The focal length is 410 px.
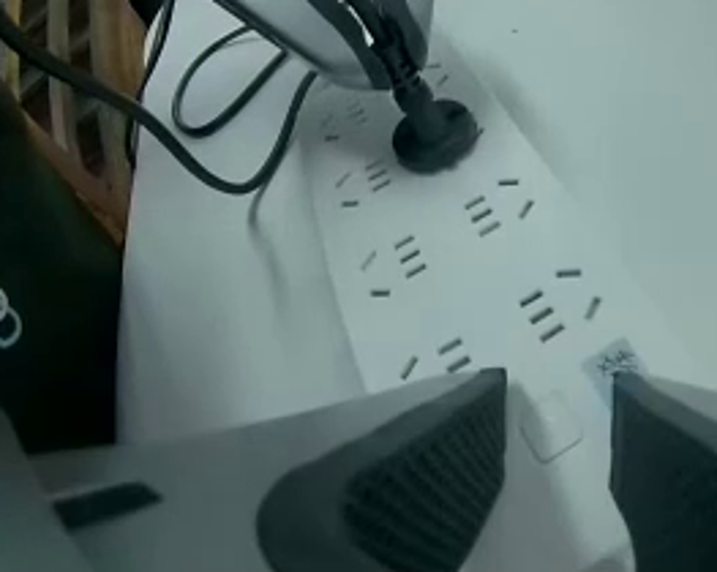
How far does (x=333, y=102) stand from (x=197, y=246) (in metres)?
0.11

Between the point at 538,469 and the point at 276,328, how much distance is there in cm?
12.4

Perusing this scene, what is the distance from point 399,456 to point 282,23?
122mm

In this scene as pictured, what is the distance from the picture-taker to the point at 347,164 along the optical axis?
0.18 m

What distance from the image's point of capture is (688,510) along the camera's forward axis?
0.06 meters

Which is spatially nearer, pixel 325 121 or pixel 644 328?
pixel 644 328

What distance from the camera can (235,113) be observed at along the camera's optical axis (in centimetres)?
29.4

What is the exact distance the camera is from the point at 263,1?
4.66 inches

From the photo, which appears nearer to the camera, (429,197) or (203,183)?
(429,197)

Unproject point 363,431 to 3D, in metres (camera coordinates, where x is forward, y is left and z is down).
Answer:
(0.089, 0.000, 0.029)

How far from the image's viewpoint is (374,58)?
0.395 ft

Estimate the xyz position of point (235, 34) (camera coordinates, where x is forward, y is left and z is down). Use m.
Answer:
(0.361, 0.131, -0.219)

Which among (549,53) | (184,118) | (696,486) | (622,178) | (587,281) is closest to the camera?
(696,486)

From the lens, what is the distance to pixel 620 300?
0.367ft

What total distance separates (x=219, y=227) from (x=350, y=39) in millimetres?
152

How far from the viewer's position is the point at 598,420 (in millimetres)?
111

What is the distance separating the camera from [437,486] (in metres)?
0.09
